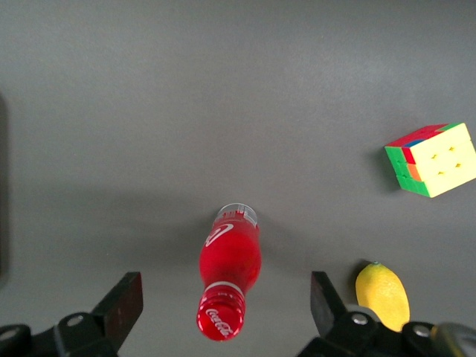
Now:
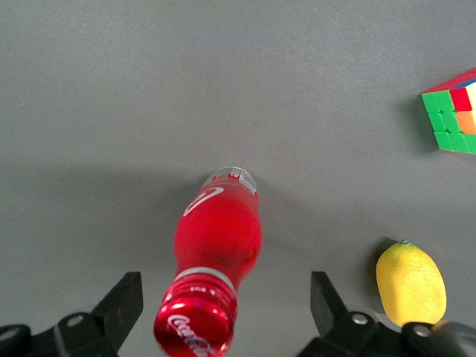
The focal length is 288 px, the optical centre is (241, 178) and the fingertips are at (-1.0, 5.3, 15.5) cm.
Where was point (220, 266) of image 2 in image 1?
[234, 280]
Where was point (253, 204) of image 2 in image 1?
[255, 236]
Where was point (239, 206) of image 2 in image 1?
[244, 238]
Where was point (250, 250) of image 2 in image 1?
[253, 270]
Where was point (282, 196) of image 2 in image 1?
[278, 226]
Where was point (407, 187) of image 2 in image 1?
[377, 218]
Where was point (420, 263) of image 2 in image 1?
[387, 280]
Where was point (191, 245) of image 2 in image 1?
[214, 266]
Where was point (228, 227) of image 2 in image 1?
[237, 254]
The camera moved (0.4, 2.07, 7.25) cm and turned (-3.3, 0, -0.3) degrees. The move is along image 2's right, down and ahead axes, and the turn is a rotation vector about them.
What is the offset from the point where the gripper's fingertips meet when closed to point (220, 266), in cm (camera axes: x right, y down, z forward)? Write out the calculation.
Same point in image 1: (234, 280)
Lens distortion: small
Corrected for the turn = (234, 280) rotated by (3.3, 0, 0.3) degrees = (234, 262)
Parallax in x = 234 − 220 = 14 px
Pixels from centre = 234 − 241 = -7 px
Depth = (focal length × move right − pixels from centre × move ahead) / parallax = (288 × 0.4 − (-7) × 7.25) / 14 = (115.2 − (-50.75)) / 14 = 165.95 / 14 = 11.9 cm
Right of the camera = (x − centre x) × depth / focal length = (220 − 241) × 11.9 / 288 = -0.9 cm
Down from the camera = (y − centre y) × depth / focal length = (266 − 178) × 11.9 / 288 = 3.6 cm
Offset = (right, down, depth) − fingertips = (-0.9, 3.6, 11.9) − (-1.0, 5.3, 15.5) = (0.1, -1.7, -3.6) cm
Would closing now pinch that exact spot? no
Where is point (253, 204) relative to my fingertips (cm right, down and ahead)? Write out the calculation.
Same point in image 1: (255, 236)
Lens distortion: small
Corrected for the turn = (255, 236) rotated by (3.3, 0, 0.3) degrees = (255, 219)
Parallax in y = 219 − 204 = 15 px
Pixels from centre = 219 − 178 = 41 px
Depth = (focal length × move down − pixels from centre × move ahead) / parallax = (288 × 2.07 − 41 × 7.25) / 15 = (596.16 − 297.25) / 15 = 298.91 / 15 = 19.9 cm
Right of the camera = (x − centre x) × depth / focal length = (253 − 241) × 19.9 / 288 = 0.8 cm
Down from the camera = (y − centre y) × depth / focal length = (204 − 178) × 19.9 / 288 = 1.8 cm
Offset = (right, down, depth) − fingertips = (0.8, 1.8, 19.9) − (-1.0, 5.3, 15.5) = (1.8, -3.5, 4.4) cm
Would closing now pinch that exact spot? no
